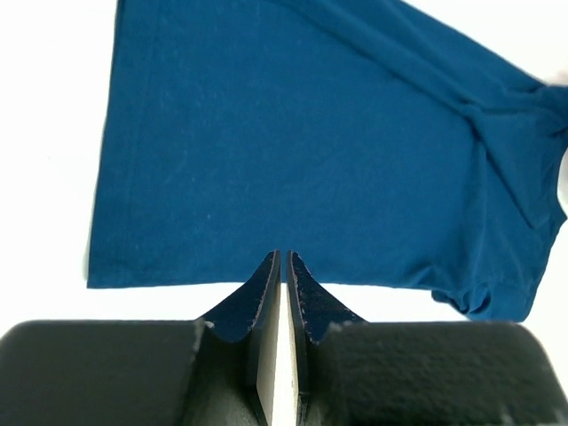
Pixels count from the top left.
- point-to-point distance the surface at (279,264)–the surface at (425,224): 0.320 m
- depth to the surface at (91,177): 0.263 m
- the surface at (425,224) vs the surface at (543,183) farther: the surface at (543,183)
